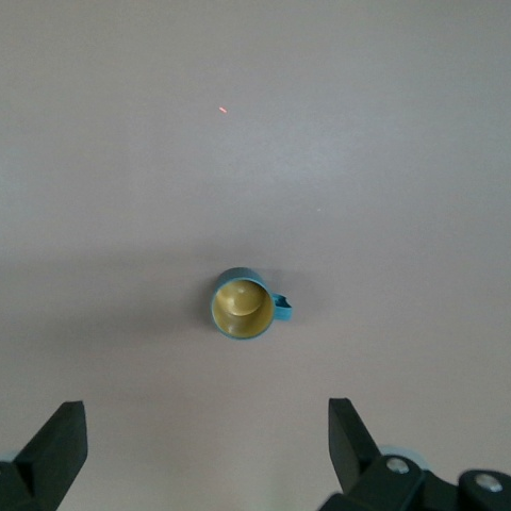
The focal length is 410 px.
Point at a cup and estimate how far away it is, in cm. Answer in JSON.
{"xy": [245, 308], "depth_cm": 61.0}
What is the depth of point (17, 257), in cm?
60.3
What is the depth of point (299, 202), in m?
0.592
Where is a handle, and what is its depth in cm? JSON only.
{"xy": [282, 309], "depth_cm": 53.2}
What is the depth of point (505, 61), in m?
0.562
